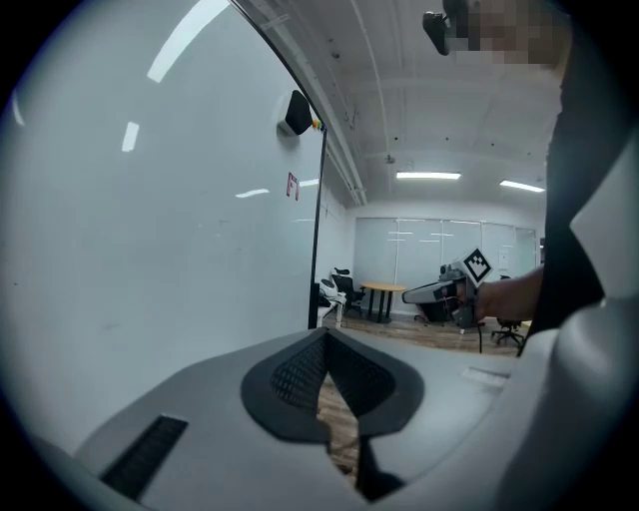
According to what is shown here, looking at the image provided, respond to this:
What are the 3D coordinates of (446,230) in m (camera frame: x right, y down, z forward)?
(3.008, -0.601, 2.990)

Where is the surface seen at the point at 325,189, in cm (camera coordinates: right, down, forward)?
(8.8, -126.1, 274.2)

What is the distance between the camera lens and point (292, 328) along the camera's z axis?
1.205 ft

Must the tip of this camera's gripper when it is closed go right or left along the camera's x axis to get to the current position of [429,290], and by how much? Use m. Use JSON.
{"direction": "right", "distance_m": 0.205}

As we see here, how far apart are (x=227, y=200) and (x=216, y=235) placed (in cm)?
5.3

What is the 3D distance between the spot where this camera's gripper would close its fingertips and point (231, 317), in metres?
0.178

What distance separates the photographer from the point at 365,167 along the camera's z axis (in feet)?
10.505

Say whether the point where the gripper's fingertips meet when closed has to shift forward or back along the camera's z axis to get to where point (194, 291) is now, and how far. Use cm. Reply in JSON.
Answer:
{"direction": "forward", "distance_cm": 4.1}

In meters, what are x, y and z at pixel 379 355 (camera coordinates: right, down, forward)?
(0.029, 0.050, 0.064)

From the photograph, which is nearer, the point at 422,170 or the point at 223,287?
the point at 223,287

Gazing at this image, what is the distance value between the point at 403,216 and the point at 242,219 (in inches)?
154.75

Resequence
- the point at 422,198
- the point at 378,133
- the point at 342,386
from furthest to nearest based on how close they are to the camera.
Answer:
the point at 422,198
the point at 378,133
the point at 342,386

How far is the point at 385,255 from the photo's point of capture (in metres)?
3.534

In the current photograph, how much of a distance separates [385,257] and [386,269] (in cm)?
29.6

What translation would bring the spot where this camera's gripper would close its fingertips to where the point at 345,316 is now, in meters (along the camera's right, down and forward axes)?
(0.517, 1.272, 2.956)

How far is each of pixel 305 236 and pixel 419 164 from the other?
12.471 feet

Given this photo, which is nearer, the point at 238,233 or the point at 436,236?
the point at 238,233

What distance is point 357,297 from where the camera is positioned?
3.204 m

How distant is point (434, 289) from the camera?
0.251m

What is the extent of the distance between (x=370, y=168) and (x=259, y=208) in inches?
149.80

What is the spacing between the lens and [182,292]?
0.137 metres

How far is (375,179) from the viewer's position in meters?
3.595

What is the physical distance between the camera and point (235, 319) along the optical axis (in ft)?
0.684

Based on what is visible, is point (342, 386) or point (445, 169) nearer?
point (342, 386)

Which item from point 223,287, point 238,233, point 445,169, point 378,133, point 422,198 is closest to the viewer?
point 223,287

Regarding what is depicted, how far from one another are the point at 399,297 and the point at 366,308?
822 mm

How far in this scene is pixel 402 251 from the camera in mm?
3384
